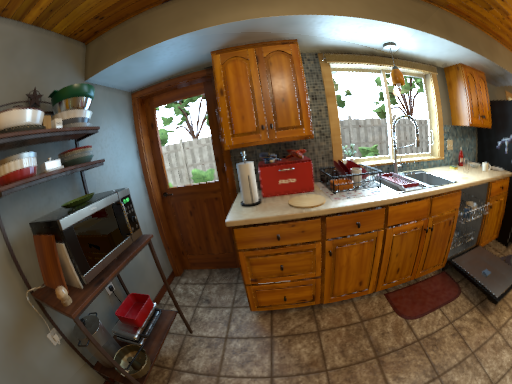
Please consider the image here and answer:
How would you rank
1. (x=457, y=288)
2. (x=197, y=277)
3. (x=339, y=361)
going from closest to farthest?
1. (x=339, y=361)
2. (x=457, y=288)
3. (x=197, y=277)

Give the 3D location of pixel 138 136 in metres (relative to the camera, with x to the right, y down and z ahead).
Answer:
(-1.149, -0.543, 1.711)

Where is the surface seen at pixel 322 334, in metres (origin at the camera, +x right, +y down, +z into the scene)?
(0.482, 1.033, 1.168)

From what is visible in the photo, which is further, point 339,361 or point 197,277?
point 197,277

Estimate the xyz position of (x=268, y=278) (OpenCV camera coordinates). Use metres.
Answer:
(0.086, 0.598, 1.319)

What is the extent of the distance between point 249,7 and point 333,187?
1.293m

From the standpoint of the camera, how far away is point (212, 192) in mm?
1959

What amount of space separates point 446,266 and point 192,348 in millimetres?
2416

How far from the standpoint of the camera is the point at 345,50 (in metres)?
1.369

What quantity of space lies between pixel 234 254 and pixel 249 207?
96.8 centimetres

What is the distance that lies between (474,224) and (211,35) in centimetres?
298.5

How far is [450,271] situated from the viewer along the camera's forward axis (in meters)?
1.249

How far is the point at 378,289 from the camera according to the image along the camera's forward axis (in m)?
1.325

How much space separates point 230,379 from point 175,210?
5.473 ft

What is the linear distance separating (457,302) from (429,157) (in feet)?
5.010

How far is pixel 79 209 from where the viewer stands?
2.111ft

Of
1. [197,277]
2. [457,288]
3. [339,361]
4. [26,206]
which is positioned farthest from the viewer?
[197,277]

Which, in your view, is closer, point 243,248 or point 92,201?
point 92,201

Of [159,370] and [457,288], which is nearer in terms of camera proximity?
[159,370]

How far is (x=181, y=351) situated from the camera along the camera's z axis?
1128 mm

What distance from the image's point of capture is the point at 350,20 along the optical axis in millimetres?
862

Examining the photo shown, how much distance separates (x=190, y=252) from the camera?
2.171m

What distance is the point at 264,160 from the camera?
1.596 metres
